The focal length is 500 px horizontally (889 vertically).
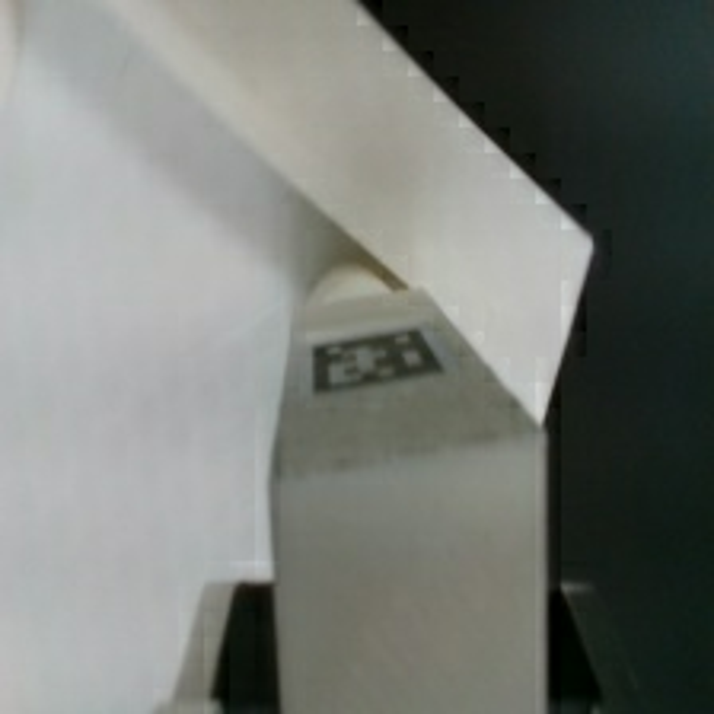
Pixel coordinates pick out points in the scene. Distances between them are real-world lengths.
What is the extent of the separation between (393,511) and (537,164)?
114mm

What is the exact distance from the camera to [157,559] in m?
0.15

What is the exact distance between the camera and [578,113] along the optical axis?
154mm

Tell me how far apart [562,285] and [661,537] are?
0.08m

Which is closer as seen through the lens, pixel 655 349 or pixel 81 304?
pixel 81 304

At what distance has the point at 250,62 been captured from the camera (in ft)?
0.37

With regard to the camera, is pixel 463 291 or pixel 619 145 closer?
pixel 463 291

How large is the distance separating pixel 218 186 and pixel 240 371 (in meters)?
0.03

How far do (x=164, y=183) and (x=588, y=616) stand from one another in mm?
120

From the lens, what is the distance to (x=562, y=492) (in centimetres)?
16.7

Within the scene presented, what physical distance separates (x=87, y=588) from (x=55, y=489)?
0.02 metres

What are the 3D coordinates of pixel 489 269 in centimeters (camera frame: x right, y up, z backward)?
(3.2, 1.2, -12.7)

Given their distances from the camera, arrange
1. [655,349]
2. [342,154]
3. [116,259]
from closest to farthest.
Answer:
[342,154] < [116,259] < [655,349]

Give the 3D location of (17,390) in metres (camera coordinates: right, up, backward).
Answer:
(-0.097, -0.006, -0.142)

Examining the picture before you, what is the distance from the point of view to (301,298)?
0.489ft

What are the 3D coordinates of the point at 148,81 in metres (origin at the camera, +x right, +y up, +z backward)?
(-0.058, 0.041, -0.137)

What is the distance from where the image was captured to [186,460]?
15.0 centimetres

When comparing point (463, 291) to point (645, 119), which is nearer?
point (463, 291)

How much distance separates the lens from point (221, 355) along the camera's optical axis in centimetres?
14.8

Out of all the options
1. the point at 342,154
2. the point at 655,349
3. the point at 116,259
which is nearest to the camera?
the point at 342,154

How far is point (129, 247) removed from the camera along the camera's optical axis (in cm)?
14.1

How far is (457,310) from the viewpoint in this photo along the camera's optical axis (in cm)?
12.6
